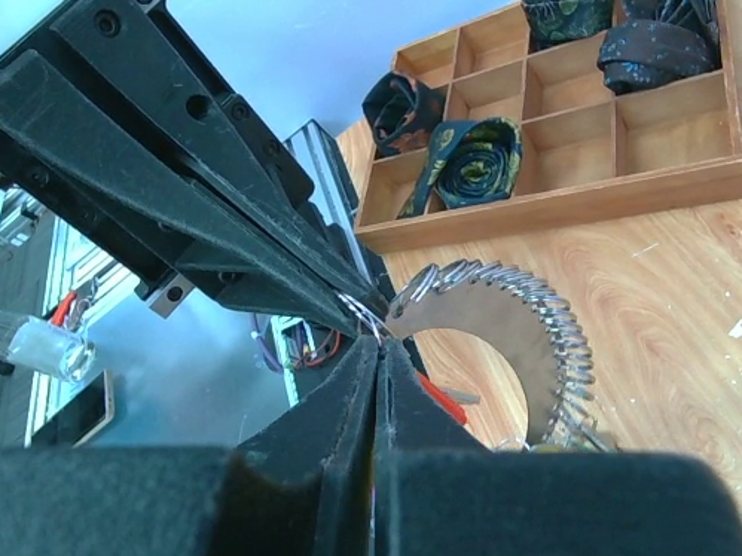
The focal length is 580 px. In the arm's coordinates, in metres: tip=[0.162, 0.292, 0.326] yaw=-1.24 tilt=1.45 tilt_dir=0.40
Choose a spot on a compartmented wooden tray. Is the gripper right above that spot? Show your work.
Compartmented wooden tray: pixel (655, 150)
Spot straight below the gripper: (630, 529)
Offset right in the image ≈ 0.083 m
Offset up in the image ≈ 0.293 m
Image right, in the arm's axes = (cos(yaw), sin(yaw)) = (cos(-1.24), sin(-1.24)) = (0.325, -0.946)
Image up, in the arm's axes = (-sin(yaw), cos(yaw)) = (0.946, 0.325)
Move = offset right · image right + offset up · image up = 0.083 · (0.325, -0.946) + 0.293 · (0.946, 0.325) = (0.304, 0.017) m
Goal = tip + move = (0.162, 0.292) + (0.304, 0.017) = (0.466, 0.309) m
Length of the move = √(0.304² + 0.017²) = 0.304 m
Lined up (within 0.02 m)? 0.304 ≥ 0.02, so no
